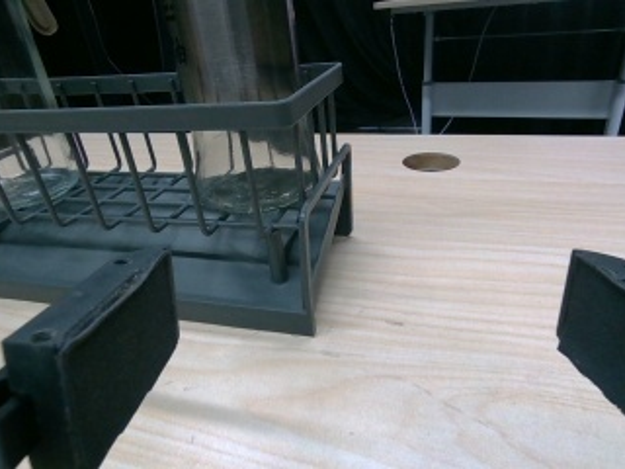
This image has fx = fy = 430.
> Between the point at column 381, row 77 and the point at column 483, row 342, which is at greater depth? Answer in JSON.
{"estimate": "point at column 381, row 77"}
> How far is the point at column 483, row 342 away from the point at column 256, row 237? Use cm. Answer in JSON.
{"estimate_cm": 12.0}
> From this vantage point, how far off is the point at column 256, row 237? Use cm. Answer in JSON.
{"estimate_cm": 22.3}
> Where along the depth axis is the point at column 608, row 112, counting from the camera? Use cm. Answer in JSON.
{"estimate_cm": 163.7}
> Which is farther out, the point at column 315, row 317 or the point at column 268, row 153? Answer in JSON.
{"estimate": "point at column 315, row 317"}
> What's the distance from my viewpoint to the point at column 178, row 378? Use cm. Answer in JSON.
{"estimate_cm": 18.0}
